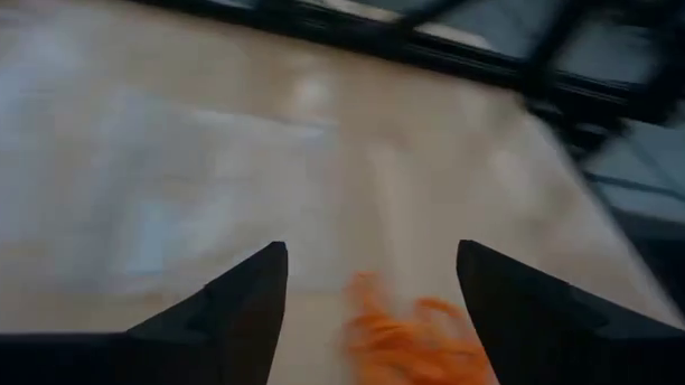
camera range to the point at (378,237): 10.5 inches
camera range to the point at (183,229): 9.0 inches
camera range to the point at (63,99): 11.1 inches
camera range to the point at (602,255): 12.6 inches
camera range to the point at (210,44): 15.6 inches
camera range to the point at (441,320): 9.1 inches
